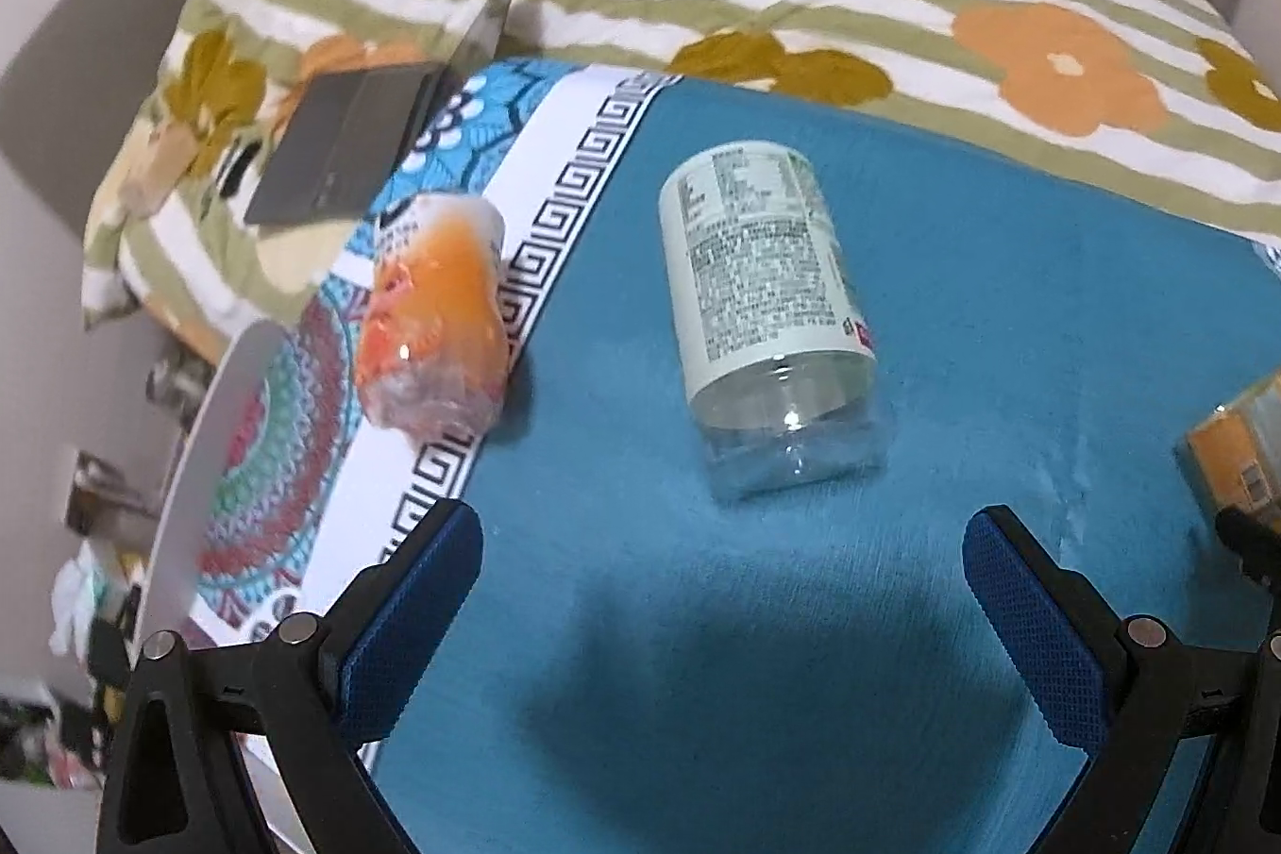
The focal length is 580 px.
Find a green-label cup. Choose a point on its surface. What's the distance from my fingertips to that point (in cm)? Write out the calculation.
Where the fingertips would meet: at (724, 495), depth ≈ 13.1 cm
Green-label cup: at (768, 311), depth ≈ 16.6 cm
Ahead = object depth - fingertip depth = 16.6 - 13.1 = 3.5 cm
Right of the fingertips ≈ 1.3 cm
Down from the fingertips ≈ -4.4 cm
Total distance = √(ahead² + right² + down²) = √(3.5² + 1.3² + (-4.4)²) = 5.8 cm
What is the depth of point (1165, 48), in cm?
59.7
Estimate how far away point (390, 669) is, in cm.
6.7
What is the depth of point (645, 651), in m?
0.181
